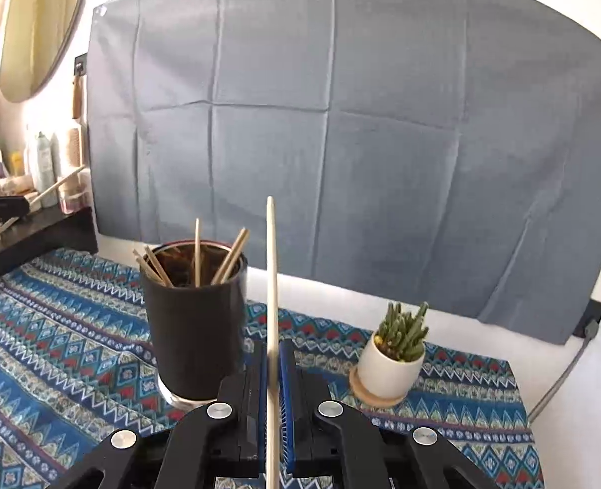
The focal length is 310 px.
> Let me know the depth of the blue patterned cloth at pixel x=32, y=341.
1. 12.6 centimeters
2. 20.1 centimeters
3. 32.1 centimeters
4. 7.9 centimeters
3.
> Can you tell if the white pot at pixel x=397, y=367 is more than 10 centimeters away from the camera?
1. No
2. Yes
2.
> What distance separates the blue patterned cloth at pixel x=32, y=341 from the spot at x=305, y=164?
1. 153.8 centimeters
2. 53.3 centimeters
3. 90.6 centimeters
2.
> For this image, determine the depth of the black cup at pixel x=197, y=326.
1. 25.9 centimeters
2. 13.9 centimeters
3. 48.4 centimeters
1.
